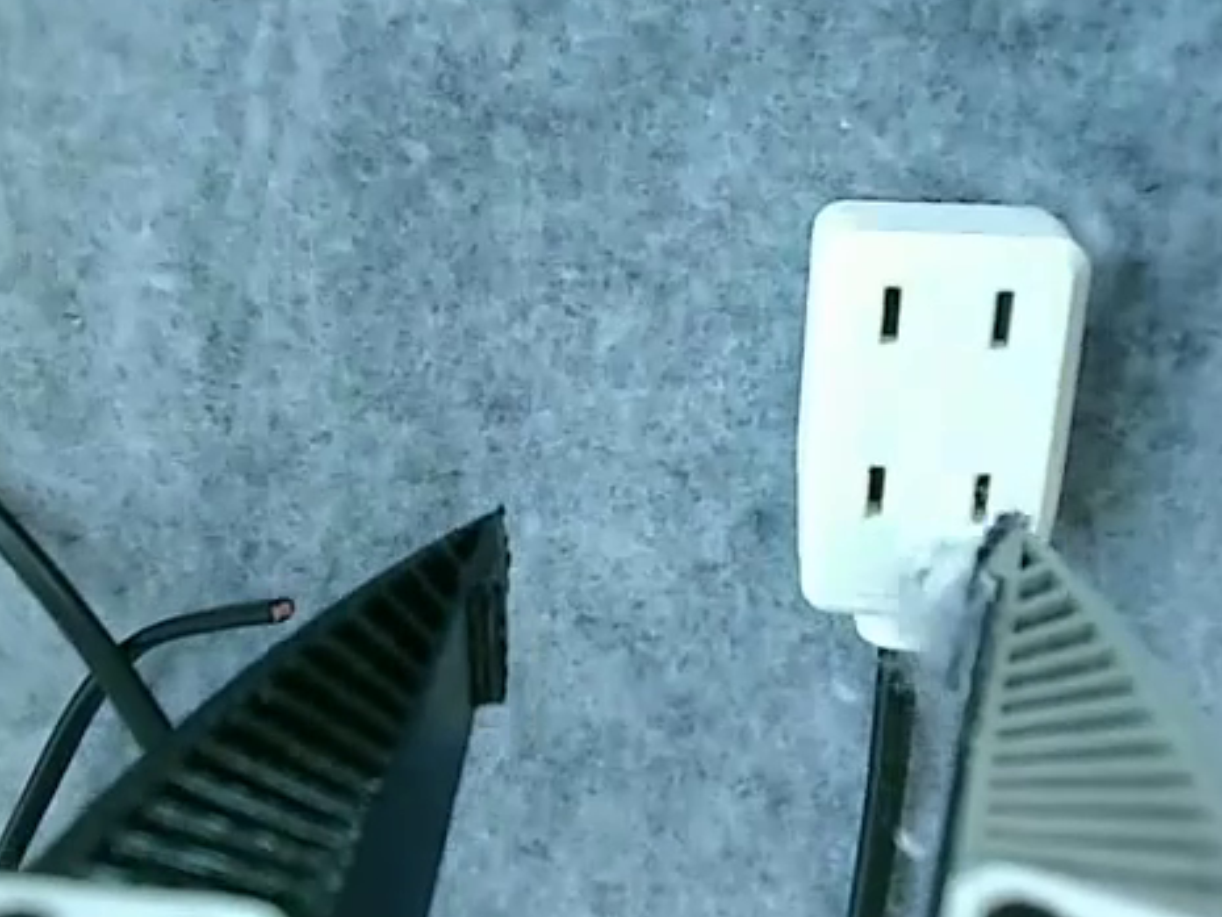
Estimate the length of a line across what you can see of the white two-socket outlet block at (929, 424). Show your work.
Physical span ~ 3.0 cm
Opposite edges: (799, 415), (1068, 435)
Apparent span = sqrt((1068 - 799)**2 + (435 - 415)**2) = 270 px
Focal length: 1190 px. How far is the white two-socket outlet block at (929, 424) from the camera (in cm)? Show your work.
Distance = focal length * physical span / apparent span = 1190 * 3.0 / 270 = 13.2 cm
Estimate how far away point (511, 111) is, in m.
0.156
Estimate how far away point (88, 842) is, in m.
0.082
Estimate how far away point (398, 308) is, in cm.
16.6
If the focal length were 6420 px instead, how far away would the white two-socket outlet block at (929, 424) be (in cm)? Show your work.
Distance = focal length * physical span / apparent span = 6420 * 3.0 / 270 = 71.3 cm
